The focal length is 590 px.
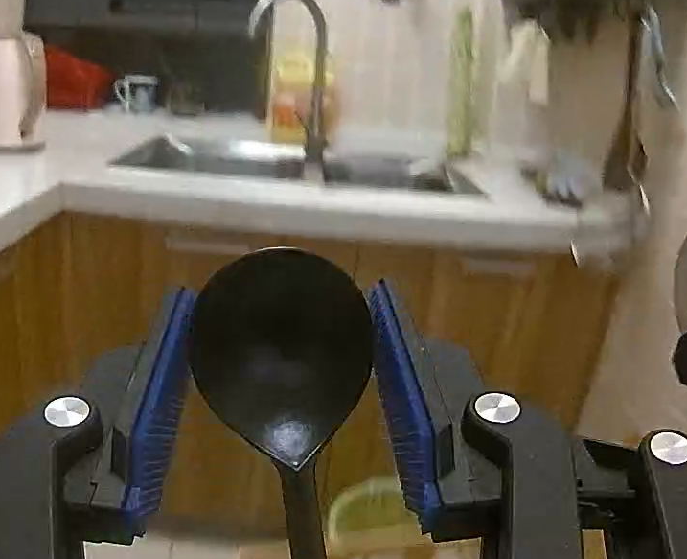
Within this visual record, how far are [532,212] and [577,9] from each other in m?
0.482

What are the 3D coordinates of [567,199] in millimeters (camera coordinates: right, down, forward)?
(437, -138, 1084)

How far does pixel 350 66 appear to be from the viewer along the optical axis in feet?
4.688

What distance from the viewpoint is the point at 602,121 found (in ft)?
3.644

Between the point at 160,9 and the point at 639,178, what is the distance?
1.227 metres

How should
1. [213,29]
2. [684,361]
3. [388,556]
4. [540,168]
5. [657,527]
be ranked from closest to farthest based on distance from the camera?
[657,527] → [684,361] → [388,556] → [540,168] → [213,29]

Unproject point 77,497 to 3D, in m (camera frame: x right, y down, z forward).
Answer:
(-0.034, 0.031, 0.070)

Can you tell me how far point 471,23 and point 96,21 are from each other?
101.0cm

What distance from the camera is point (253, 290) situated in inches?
4.68

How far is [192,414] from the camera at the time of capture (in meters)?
1.091

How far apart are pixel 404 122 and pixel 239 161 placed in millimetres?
478

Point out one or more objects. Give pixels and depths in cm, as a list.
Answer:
- sink [299,162]: 131.1 cm

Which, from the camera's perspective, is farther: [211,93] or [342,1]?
[211,93]

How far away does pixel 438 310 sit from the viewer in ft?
3.426

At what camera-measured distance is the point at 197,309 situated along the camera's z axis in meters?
0.118

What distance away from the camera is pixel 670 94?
0.820 metres

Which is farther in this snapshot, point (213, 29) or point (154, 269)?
point (213, 29)

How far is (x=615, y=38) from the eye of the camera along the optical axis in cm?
102.9
